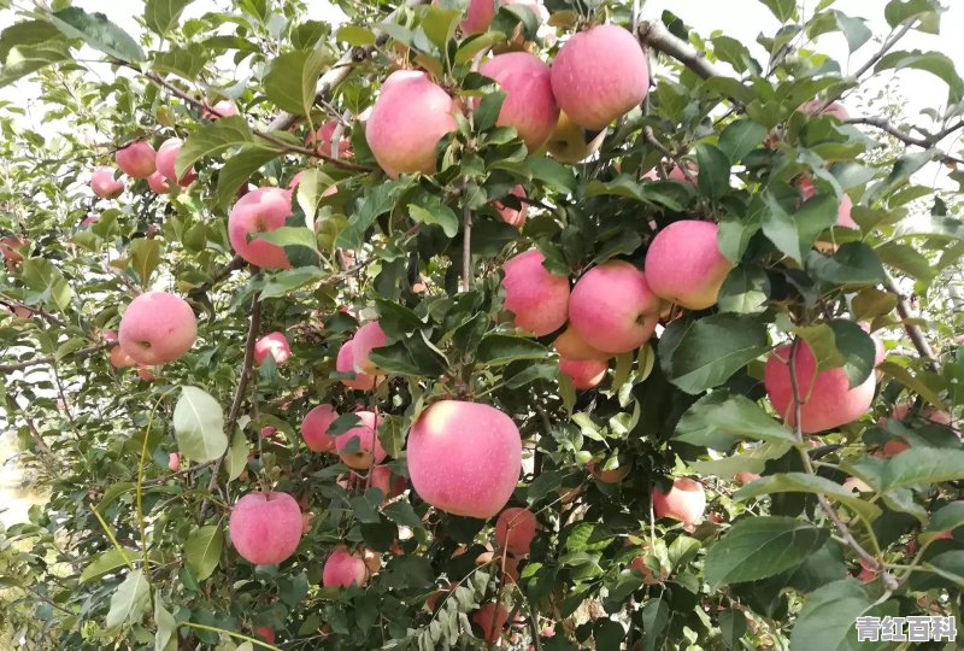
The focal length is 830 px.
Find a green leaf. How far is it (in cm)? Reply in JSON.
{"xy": [760, 549], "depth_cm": 54.4}
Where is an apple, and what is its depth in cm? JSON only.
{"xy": [464, 458], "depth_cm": 61.0}
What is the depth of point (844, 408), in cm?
64.6
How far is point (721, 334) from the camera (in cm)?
59.9
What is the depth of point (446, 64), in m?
0.66
